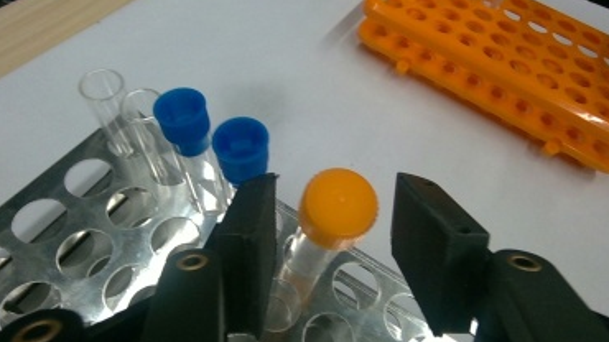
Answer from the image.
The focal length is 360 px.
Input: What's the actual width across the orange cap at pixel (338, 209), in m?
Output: 0.019 m
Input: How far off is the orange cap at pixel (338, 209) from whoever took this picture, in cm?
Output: 9.2 cm
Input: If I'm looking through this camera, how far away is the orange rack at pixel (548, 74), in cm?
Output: 27.1 cm
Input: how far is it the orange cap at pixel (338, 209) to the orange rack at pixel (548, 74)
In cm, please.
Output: 26.9 cm
